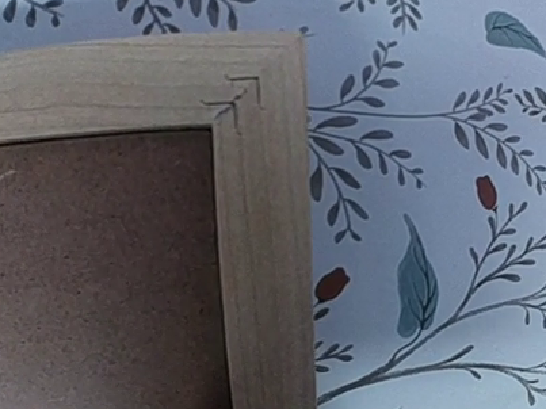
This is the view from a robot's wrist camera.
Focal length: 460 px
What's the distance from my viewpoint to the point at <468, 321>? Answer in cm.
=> About 12.1 centimetres from the camera.
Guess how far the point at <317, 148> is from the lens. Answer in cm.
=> Roughly 11.2 centimetres.
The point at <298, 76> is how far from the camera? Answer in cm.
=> About 8.4 centimetres.
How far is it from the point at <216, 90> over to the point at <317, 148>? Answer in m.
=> Close to 0.037 metres.
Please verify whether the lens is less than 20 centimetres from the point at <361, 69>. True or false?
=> True.
